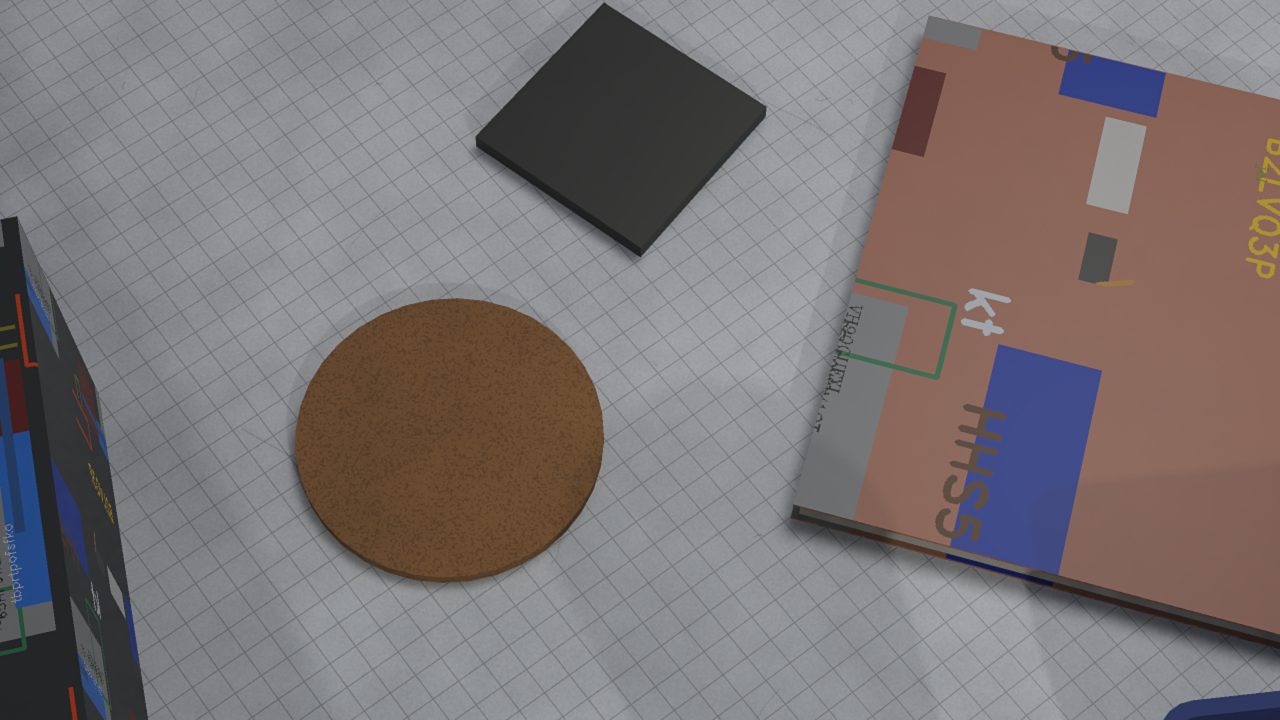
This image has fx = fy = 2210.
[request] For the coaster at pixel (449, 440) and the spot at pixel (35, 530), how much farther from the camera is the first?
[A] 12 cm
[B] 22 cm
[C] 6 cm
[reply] [A]
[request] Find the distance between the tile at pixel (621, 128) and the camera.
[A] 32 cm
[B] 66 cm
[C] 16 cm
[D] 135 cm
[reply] [B]
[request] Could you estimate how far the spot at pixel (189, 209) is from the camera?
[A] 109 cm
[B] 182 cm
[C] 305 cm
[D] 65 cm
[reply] [D]
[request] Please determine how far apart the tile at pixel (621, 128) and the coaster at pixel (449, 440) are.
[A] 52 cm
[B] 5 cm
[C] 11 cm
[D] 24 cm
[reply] [C]
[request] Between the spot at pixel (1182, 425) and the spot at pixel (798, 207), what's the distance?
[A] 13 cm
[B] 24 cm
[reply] [A]
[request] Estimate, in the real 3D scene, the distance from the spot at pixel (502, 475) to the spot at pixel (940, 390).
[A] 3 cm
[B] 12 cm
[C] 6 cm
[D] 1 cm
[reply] [B]
